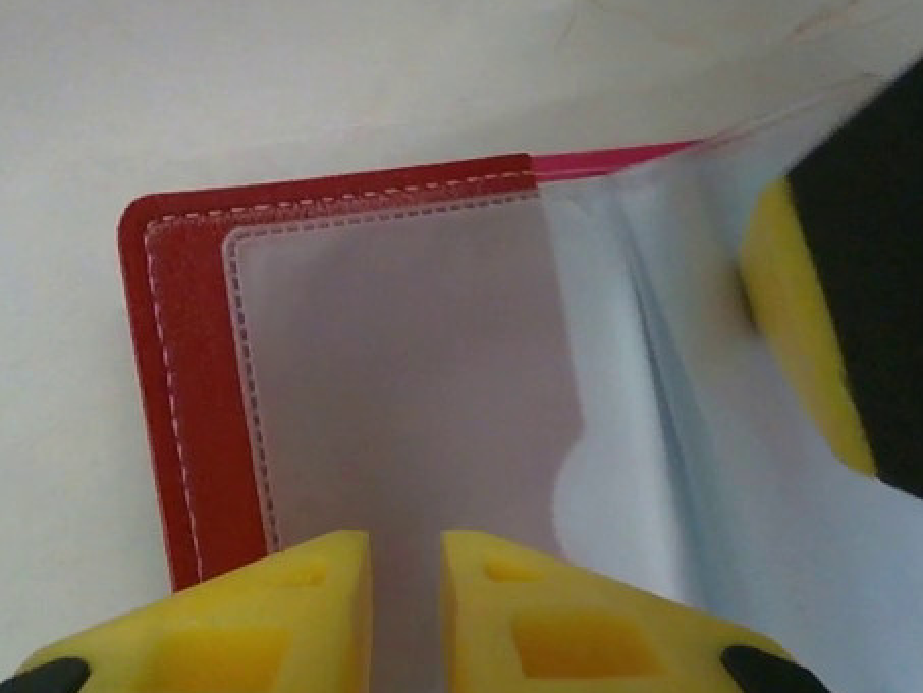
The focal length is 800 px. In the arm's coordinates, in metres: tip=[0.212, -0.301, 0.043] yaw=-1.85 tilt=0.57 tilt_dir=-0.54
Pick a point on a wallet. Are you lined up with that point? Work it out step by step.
Wallet: at (510, 345)
Where the gripper would land: (380, 530)
Offset right in the picture ~ 0.019 m
Offset up in the picture ~ 0.026 m
Picture right, in the arm's axes = (cos(yaw), sin(yaw)) = (cos(-1.85), sin(-1.85)) = (-0.276, -0.961)
Picture up, in the arm's axes = (-sin(yaw), cos(yaw)) = (0.961, -0.276)
Move = offset right * picture right + offset up * picture up = 0.019 * (-0.276, -0.961) + 0.026 * (0.961, -0.276) = (0.020, -0.025) m
Goal = tip + move = (0.212, -0.301) + (0.020, -0.025) = (0.232, -0.326) m
Distance to move = sqrt(0.020**2 + (-0.025)**2) = 0.032 m
Lined up (within 0.02 m)? 0.032 >= 0.02, so no
